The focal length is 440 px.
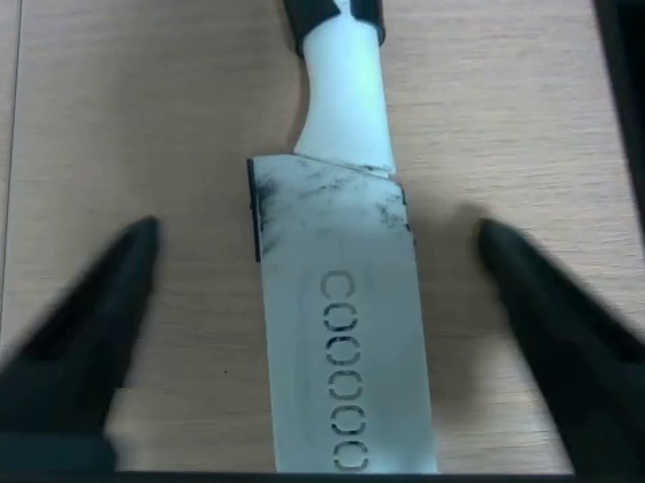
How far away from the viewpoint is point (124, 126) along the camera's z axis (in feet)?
0.517

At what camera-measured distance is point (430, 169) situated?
0.161m

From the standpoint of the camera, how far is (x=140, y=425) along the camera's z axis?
14.0 centimetres

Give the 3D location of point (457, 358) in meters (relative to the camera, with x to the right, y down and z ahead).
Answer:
(0.044, 0.039, 0.149)

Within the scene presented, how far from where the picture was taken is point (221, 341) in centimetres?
14.7

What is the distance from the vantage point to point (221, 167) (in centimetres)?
15.9

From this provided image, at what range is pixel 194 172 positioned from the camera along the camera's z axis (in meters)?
0.158

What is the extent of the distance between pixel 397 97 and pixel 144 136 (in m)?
0.095

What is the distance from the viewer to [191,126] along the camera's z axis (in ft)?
0.523

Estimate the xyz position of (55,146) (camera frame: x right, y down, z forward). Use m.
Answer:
(-0.100, -0.036, 0.157)

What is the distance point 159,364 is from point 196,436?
27 mm

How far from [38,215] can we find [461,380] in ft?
0.528

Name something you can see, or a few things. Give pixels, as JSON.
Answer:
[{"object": "white knife", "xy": [340, 334]}]

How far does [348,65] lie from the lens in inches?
5.53

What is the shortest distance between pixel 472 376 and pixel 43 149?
0.174 metres
